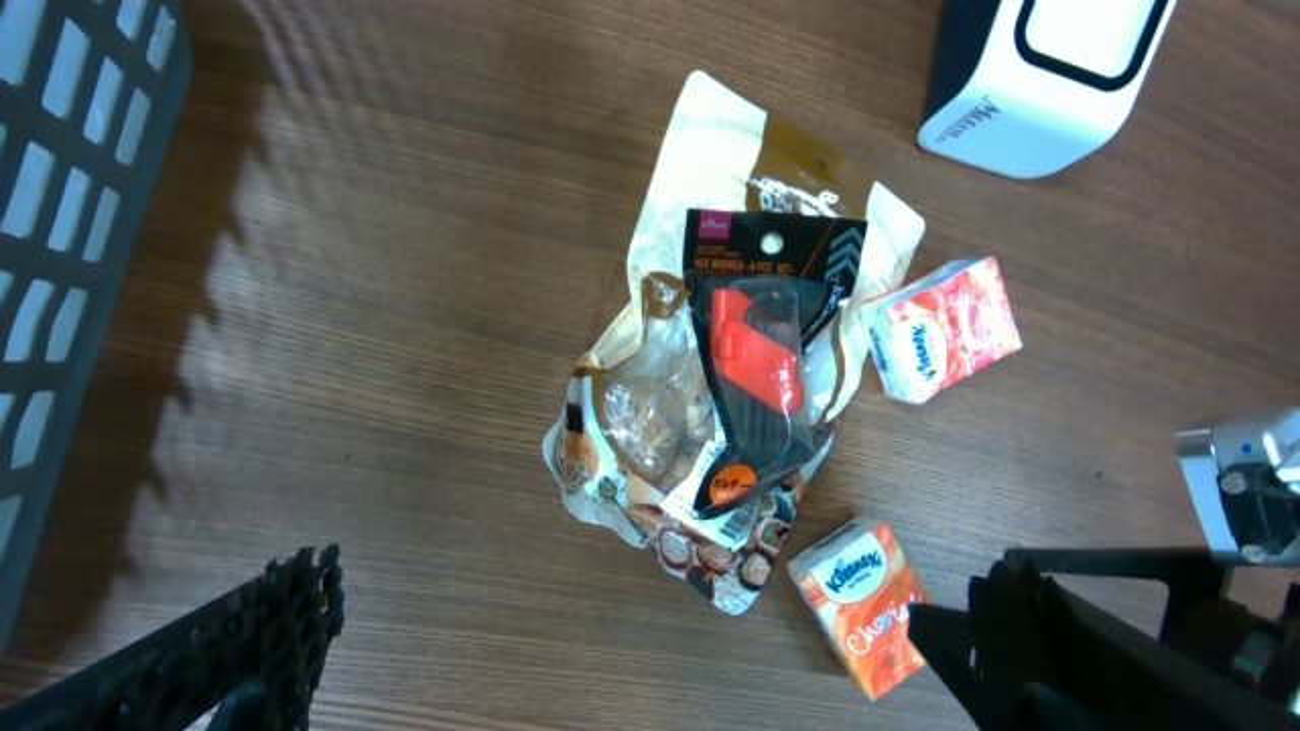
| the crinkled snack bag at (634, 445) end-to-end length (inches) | 8.4 |
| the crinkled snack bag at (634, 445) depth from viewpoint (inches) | 11.4 |
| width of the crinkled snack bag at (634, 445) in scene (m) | 0.122 |
